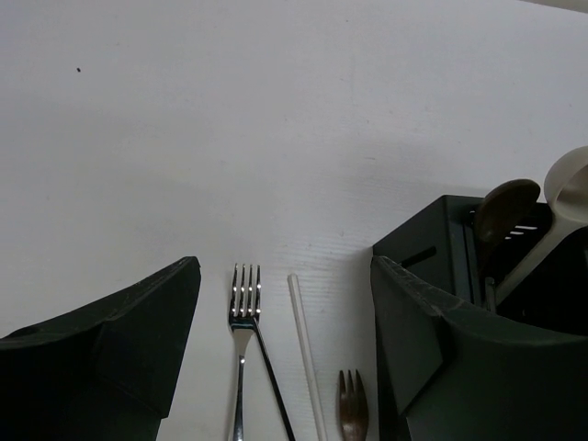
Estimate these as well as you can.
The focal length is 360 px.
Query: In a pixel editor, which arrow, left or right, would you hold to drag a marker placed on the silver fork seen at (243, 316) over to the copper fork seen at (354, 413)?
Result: right
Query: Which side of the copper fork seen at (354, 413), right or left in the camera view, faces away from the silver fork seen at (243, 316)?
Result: right
